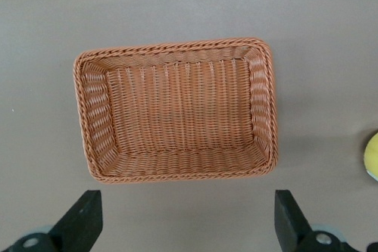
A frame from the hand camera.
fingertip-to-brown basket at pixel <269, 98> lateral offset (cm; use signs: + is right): +11.5
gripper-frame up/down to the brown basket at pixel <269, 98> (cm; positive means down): -1.2
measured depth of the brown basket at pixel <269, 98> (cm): 49.5
